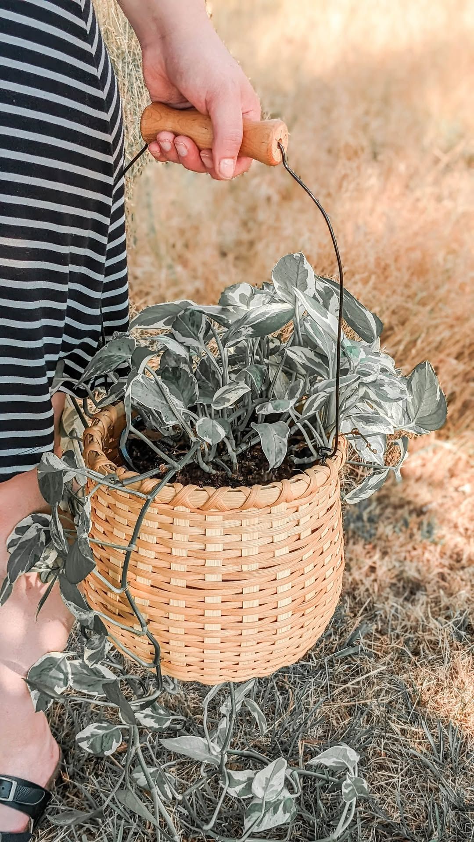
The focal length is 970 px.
how long the wooden handle grip is? Give it in cm. Tell me briefly.
11.8 cm end to end.
how long the basket rim is? Give it in cm. Tell me briefly.
18.4 cm end to end.
Edge to edge, how wide is the woven basket? Give it in cm. Tell me briefly.
That'd be about 19.4 cm.
what is distance of the woven basket to the camera
Give it in cm. Tell me briefly.
Somewhere near 72.0 cm.
Please report the distance between the lens and the basket rim. Give it in cm. Tell me briefly.
70.2 cm from the camera.
How far do you reckon the wooden handle grip at 202,131 is from the woven basket at 217,564? Give it in cm. Tell me briefly.
Just about 34.1 cm.
